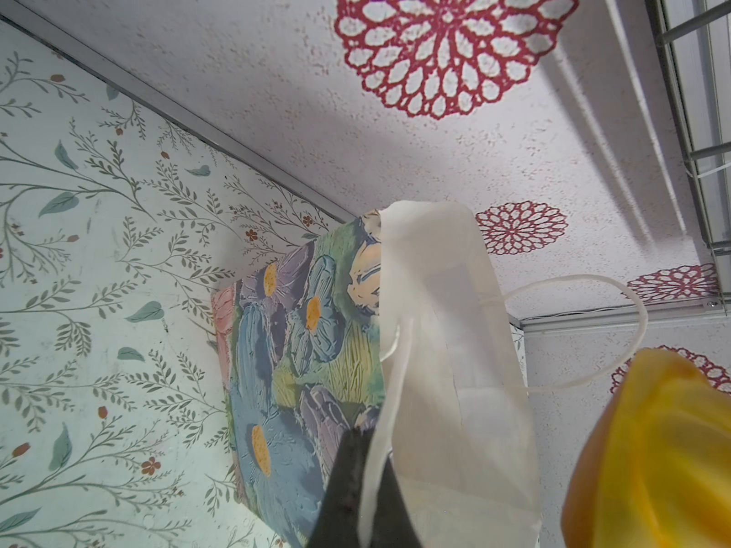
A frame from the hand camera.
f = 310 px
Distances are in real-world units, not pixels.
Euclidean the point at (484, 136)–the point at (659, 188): 0.264 m
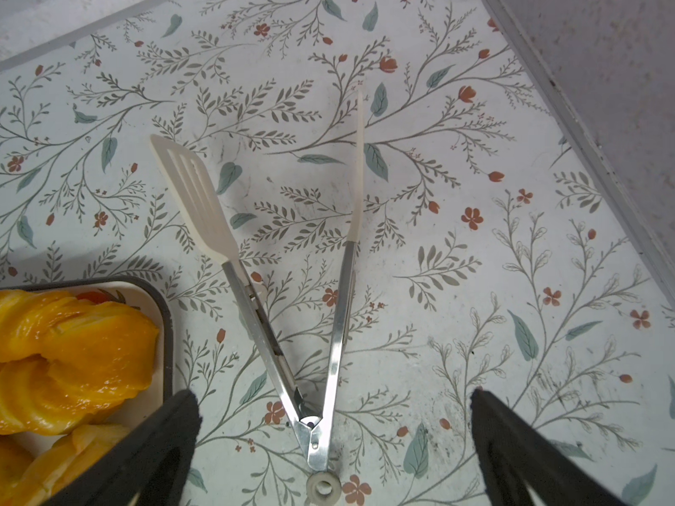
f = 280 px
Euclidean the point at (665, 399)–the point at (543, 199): 0.153 m
